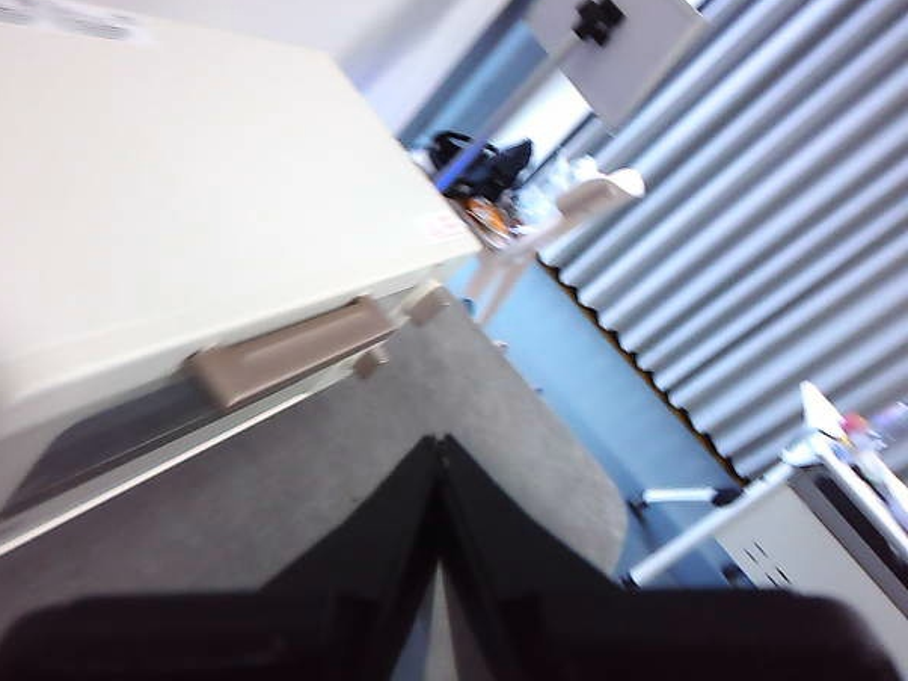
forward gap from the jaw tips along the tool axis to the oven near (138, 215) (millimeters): 178
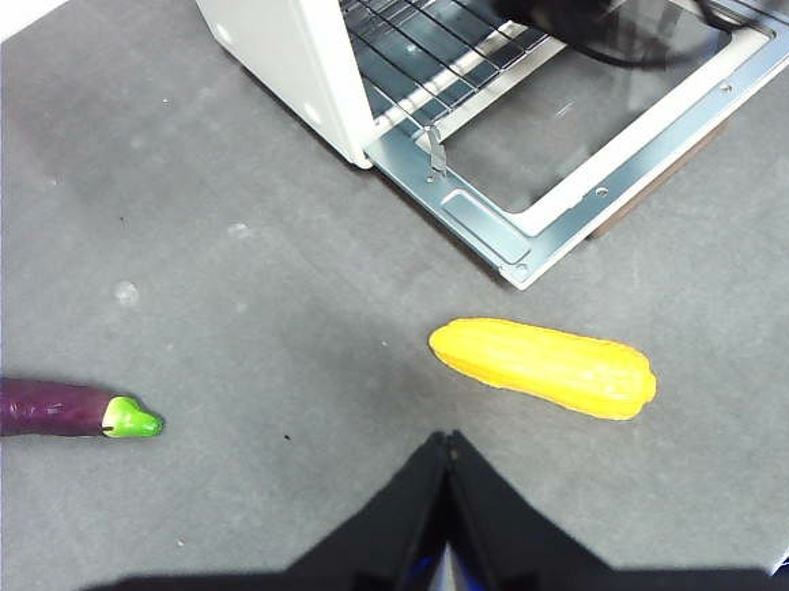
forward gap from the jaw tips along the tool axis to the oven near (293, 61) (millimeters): 327
